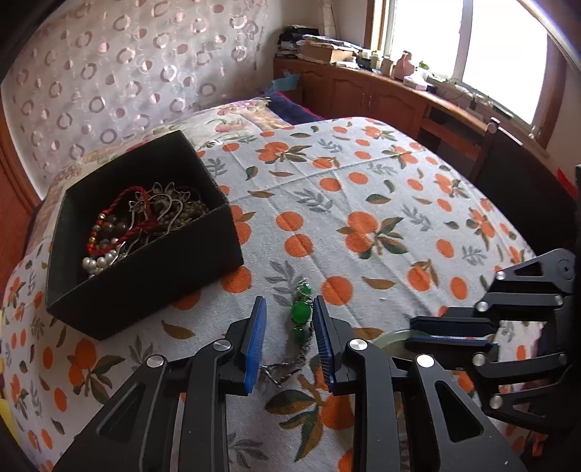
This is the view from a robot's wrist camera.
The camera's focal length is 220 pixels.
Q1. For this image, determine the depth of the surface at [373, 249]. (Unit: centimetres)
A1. About 16.2 cm.

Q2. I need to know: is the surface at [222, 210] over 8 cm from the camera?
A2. Yes.

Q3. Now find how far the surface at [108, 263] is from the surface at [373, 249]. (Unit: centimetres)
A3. About 19.7 cm.

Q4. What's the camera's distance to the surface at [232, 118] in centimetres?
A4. About 95.1 cm.

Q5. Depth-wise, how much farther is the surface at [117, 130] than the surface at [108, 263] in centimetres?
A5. About 111.5 cm.

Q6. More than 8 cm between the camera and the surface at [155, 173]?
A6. Yes.

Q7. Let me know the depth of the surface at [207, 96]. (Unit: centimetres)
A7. About 152.6 cm.

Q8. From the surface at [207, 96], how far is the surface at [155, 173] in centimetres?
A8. About 193.5 cm.

